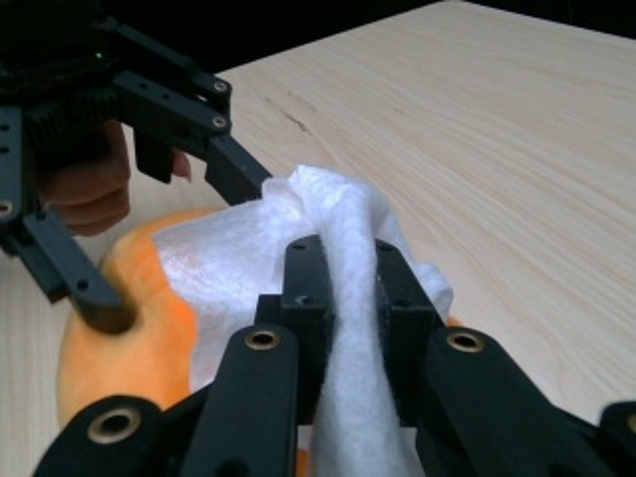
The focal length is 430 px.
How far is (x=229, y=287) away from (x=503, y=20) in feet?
1.820

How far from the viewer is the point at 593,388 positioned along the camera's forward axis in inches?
7.41

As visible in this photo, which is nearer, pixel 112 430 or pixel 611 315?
pixel 112 430

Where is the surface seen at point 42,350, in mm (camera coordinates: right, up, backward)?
(-155, -63, -235)

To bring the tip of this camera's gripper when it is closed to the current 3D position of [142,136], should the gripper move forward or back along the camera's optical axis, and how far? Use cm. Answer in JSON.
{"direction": "forward", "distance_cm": 8.1}

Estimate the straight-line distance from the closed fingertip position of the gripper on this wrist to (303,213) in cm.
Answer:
1.8

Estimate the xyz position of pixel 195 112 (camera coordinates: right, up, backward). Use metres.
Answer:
(-0.049, 0.050, -0.170)

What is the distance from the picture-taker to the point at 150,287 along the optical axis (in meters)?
0.119

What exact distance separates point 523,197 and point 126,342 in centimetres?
25.9

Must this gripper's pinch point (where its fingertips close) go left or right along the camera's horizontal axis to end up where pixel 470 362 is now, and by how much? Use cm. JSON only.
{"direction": "right", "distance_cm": 1.9}

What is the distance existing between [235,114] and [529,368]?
34.5 cm

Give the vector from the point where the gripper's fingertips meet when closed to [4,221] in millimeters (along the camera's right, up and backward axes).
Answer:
(-97, 12, -11)

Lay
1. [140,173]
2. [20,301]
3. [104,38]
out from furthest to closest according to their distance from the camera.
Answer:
[140,173]
[20,301]
[104,38]

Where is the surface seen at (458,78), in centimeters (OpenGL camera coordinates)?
(13.6, 15.6, -42.8)

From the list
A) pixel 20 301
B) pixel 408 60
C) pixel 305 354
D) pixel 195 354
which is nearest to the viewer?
pixel 305 354

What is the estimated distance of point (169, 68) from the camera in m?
0.184

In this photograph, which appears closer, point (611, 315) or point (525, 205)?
point (611, 315)

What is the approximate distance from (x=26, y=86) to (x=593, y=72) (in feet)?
1.456

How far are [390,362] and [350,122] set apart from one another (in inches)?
13.19

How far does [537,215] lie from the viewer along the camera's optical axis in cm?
27.2

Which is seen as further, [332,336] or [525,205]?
[525,205]

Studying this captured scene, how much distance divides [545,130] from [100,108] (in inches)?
12.43

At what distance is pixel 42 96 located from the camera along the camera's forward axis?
159 mm

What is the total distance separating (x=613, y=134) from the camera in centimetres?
32.6

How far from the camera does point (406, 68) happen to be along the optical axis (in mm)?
459

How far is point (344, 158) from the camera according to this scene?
13.61 inches

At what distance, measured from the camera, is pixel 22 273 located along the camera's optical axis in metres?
0.284
